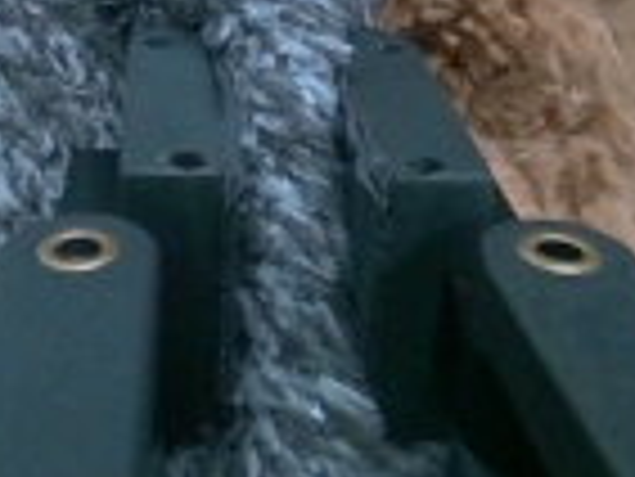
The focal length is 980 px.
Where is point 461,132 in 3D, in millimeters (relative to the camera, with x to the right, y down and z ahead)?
(13, -10, 93)

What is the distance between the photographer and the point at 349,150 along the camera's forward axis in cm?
9.7

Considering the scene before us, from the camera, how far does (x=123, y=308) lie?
0.231 feet

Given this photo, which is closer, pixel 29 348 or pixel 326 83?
pixel 29 348

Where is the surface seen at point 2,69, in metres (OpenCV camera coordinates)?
(-0.050, -0.027, 0.148)

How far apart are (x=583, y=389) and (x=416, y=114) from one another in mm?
37

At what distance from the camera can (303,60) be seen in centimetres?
10.3

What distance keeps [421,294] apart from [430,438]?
0.51 inches

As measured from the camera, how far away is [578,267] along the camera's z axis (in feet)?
0.26

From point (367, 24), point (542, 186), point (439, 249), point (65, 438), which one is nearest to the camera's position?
point (65, 438)

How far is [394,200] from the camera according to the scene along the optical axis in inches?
3.32

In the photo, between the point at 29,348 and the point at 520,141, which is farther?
the point at 520,141

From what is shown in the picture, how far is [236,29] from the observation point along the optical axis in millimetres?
107

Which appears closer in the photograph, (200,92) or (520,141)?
(200,92)

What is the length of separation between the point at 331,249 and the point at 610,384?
0.114 feet

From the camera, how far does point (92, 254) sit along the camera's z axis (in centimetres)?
7.9

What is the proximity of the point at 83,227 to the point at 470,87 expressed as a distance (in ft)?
0.28

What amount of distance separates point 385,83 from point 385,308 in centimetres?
2.6

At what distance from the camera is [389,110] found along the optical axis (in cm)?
9.5

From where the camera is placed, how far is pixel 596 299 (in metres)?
0.07

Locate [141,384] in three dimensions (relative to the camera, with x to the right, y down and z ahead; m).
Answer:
(-0.012, 0.009, 0.064)

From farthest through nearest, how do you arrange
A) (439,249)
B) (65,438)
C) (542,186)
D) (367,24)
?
1. (542,186)
2. (367,24)
3. (439,249)
4. (65,438)
